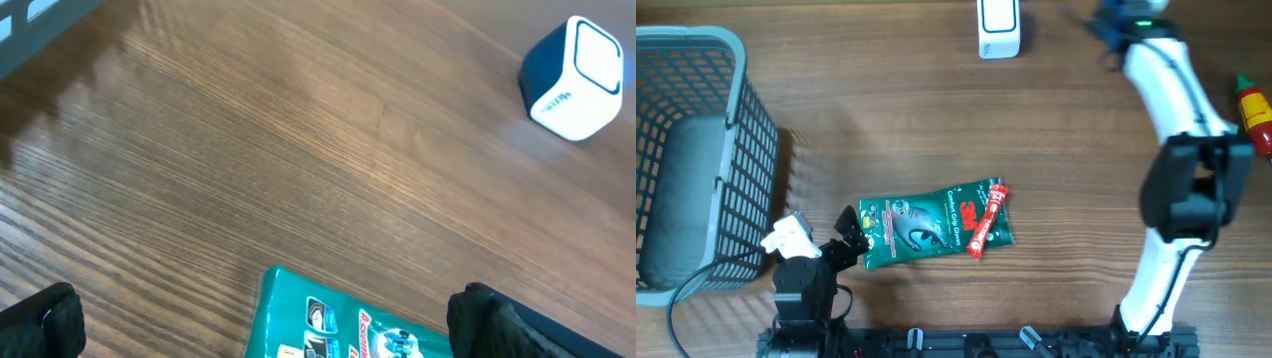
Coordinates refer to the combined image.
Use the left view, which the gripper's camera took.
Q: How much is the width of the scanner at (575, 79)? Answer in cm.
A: 12.2 cm.
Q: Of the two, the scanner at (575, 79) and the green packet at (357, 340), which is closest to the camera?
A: The green packet.
